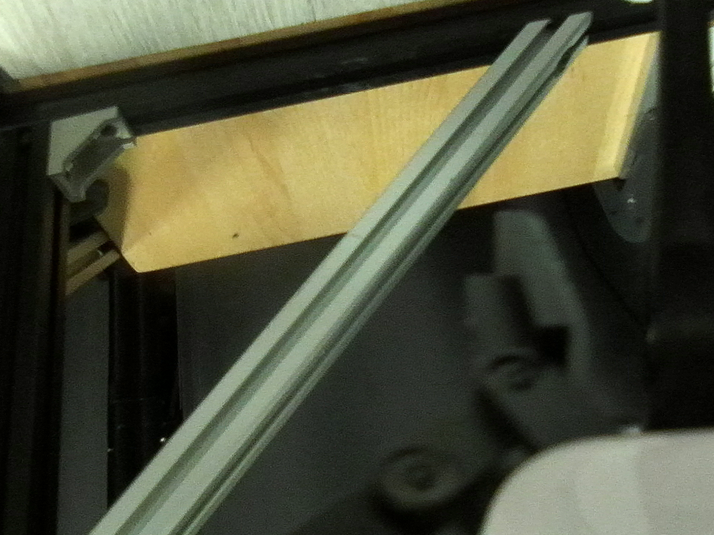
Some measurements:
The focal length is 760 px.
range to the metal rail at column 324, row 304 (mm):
262
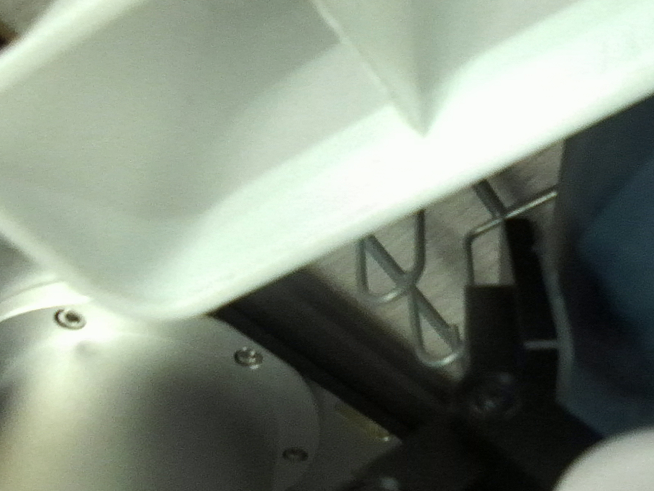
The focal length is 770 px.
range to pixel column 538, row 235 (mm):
136
